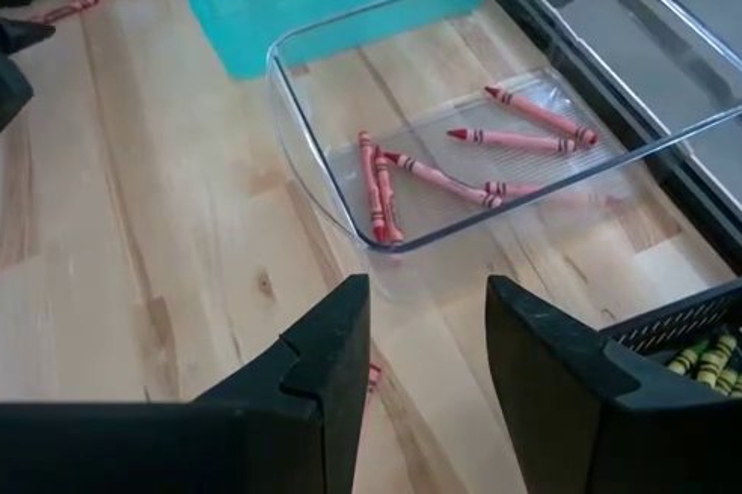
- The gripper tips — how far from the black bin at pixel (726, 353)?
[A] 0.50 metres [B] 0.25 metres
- [B] 0.25 metres
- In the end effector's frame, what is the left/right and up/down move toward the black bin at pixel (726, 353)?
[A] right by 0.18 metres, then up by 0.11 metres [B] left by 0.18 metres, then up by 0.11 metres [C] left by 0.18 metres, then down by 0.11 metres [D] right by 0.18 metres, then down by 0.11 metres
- [D] right by 0.18 metres, then down by 0.11 metres
